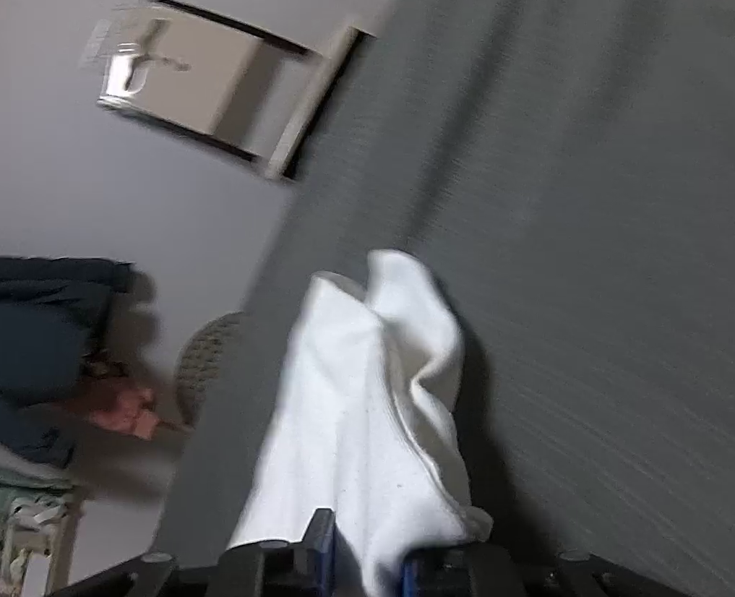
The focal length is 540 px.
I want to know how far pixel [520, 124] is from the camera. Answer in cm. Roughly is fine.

21 centimetres

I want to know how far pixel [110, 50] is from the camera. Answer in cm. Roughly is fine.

131 centimetres

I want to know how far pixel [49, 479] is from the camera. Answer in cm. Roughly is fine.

125 centimetres

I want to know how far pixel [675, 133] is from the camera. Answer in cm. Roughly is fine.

13 centimetres

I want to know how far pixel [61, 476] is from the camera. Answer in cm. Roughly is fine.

132 centimetres

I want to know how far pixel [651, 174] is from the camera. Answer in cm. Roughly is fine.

14 centimetres

